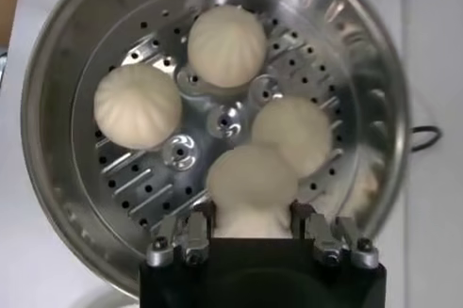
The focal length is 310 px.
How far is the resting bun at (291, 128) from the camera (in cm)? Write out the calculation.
True span ≈ 7.4 cm
Endpoints: (263, 106), (328, 158)
Span in pixels = sqrt((328 - 263)^2 + (158 - 106)^2) = 83 px
Depth = focal length * true span / span in pixels = 310 * 7.4 / 83 = 27.6 cm
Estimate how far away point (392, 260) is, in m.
0.45
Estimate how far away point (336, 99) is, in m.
0.31
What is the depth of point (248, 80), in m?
0.30
